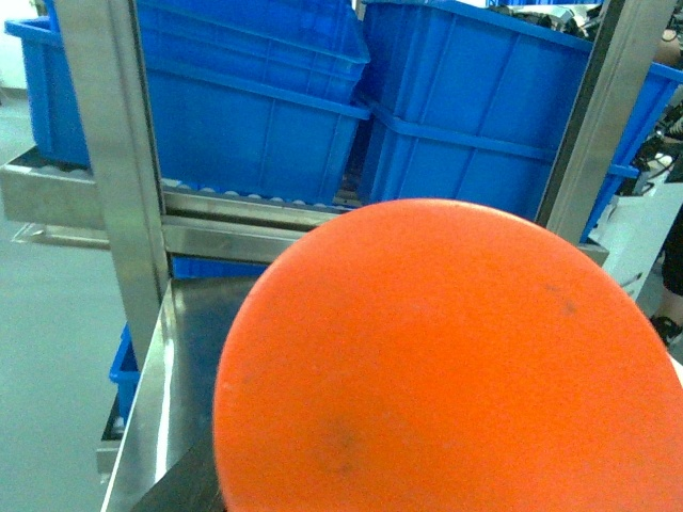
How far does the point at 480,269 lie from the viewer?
0.230 ft

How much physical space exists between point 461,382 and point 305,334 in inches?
0.97

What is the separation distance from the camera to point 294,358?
0.067 m

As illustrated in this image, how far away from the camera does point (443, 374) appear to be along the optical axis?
64 mm

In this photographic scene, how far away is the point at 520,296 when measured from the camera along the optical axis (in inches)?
2.69

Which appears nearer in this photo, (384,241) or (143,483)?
(384,241)

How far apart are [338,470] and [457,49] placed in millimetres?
643

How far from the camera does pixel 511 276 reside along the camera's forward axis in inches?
2.75

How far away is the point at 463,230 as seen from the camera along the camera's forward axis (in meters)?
0.075

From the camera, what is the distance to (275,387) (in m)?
0.067

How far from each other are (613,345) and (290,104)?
0.638 meters

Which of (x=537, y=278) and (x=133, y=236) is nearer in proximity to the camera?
(x=537, y=278)

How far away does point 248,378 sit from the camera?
0.221 feet

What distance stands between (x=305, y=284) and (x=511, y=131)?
691mm

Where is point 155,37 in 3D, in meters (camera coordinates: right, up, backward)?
(-0.256, 0.302, -0.570)

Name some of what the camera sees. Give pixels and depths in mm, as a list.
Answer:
- capacitor (448, 364): 65 mm
- steel post (112, 160): 491 mm

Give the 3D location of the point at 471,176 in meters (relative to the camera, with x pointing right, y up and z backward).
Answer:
(0.200, 0.143, -0.697)
